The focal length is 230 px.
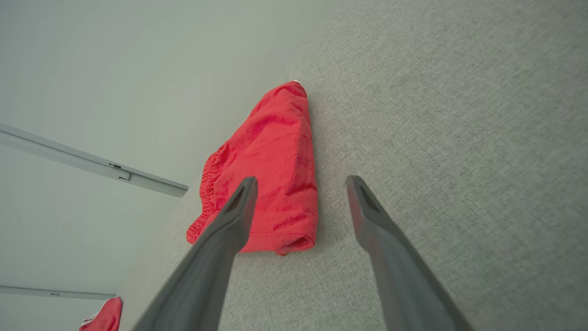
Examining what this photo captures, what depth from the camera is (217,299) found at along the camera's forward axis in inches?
2.59

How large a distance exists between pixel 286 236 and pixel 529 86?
16.3 centimetres

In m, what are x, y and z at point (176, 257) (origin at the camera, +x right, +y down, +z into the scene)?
(-0.176, 0.139, 0.335)

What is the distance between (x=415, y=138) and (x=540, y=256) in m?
0.085

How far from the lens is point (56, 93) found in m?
0.524

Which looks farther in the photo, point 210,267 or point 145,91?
point 145,91

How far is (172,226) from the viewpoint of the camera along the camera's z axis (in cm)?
41.0

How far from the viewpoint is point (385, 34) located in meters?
0.209

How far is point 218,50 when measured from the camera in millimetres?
555

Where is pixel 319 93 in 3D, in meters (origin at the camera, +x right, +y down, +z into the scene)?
(0.029, -0.077, 0.243)

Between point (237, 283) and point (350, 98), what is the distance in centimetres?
20.2

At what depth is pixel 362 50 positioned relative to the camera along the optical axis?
22.4 cm

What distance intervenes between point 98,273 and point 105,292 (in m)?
0.215

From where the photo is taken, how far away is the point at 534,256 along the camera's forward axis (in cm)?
9.1

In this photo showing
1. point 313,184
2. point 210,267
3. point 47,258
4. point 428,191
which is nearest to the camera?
point 210,267

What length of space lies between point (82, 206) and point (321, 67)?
945mm

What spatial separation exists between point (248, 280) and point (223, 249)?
0.151 meters

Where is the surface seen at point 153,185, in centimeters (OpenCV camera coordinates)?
(-48.8, 7.5, 78.2)

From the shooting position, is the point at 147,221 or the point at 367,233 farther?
the point at 147,221

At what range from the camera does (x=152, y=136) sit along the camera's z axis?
0.665 metres

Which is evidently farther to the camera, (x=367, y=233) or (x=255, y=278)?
(x=255, y=278)

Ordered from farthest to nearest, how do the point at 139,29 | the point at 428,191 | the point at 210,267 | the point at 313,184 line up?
the point at 139,29 → the point at 313,184 → the point at 428,191 → the point at 210,267

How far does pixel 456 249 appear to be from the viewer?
0.370 feet
